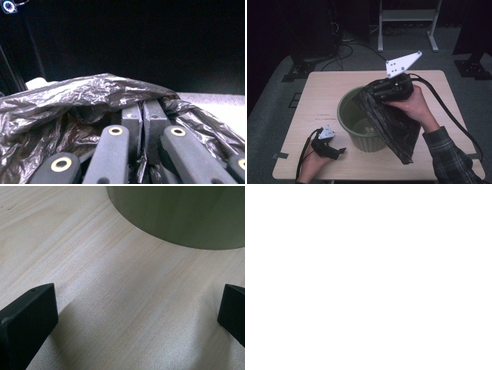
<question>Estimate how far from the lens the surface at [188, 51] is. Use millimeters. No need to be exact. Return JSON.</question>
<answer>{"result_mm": 1084}</answer>
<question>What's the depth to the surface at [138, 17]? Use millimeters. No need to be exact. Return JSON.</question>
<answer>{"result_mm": 966}</answer>
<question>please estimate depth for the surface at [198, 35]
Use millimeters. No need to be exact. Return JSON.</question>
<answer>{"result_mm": 1023}</answer>
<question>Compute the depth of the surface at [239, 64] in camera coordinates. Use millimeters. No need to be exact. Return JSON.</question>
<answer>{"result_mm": 1163}</answer>
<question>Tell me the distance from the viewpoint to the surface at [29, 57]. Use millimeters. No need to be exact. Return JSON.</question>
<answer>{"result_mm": 1218}</answer>
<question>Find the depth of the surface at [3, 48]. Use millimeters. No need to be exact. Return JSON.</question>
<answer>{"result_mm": 1065}</answer>
